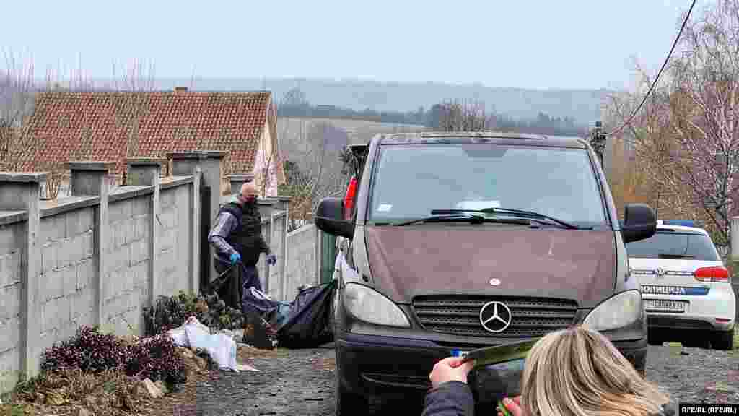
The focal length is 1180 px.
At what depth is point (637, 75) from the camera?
5550cm

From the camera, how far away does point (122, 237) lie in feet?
36.0

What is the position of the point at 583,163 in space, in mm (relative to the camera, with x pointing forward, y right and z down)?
(8656, 1571, -326)

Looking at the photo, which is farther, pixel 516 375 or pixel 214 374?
pixel 214 374

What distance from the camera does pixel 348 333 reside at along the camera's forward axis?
721 centimetres

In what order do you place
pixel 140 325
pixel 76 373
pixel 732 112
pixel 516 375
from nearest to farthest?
pixel 516 375 → pixel 76 373 → pixel 140 325 → pixel 732 112

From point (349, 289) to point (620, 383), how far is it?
4.74 meters

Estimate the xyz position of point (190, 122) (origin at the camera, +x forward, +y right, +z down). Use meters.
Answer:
(51.19, -7.79, -3.71)

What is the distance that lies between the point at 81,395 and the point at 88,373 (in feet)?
2.06

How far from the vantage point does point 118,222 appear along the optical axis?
1082cm

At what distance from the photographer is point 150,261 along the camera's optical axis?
39.5ft

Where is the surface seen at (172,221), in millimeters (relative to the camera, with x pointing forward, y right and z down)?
(13031, -2182, 148)

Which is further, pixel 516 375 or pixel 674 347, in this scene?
pixel 674 347

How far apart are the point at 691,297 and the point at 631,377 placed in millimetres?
11193

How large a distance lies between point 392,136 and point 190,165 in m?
5.72

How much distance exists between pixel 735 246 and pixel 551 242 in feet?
96.9

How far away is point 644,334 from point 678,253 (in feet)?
22.1

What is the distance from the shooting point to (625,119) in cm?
6075

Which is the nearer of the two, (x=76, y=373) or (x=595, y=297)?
(x=595, y=297)

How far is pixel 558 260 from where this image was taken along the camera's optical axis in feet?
24.2

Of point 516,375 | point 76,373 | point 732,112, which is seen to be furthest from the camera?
point 732,112

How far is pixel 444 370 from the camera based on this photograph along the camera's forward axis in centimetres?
324

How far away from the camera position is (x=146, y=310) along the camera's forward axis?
39.2 feet
